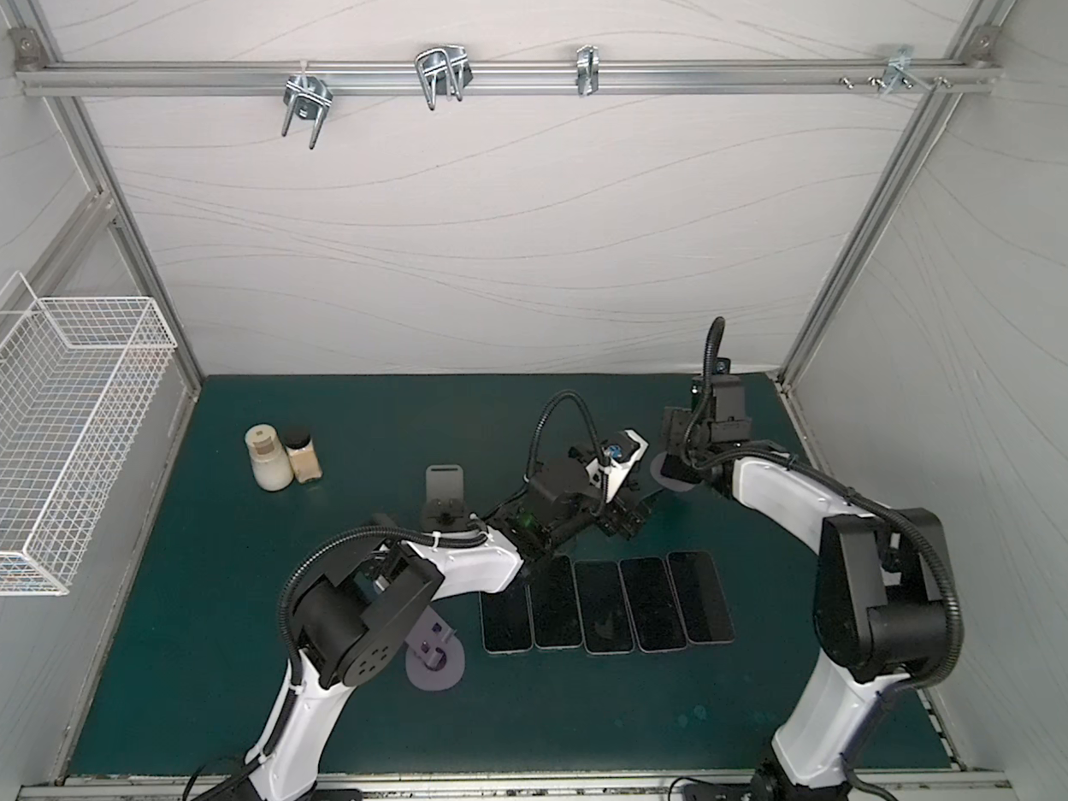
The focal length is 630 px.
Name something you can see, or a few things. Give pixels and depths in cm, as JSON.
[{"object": "phone with cracked screen", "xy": [648, 586], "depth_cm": 94.6}, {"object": "black folding phone stand", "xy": [549, 487], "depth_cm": 72.1}, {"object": "small brown bottle", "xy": [300, 447], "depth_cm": 101.3}, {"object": "cream plastic bottle", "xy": [273, 470], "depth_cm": 105.1}]
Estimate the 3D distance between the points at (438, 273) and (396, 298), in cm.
9.0
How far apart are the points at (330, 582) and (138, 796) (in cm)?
48.4
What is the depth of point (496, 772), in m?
0.796
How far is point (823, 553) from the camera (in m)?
0.541
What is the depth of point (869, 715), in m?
0.569
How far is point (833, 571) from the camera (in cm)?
53.0
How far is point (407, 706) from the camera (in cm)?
86.8
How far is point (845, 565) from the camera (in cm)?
51.6
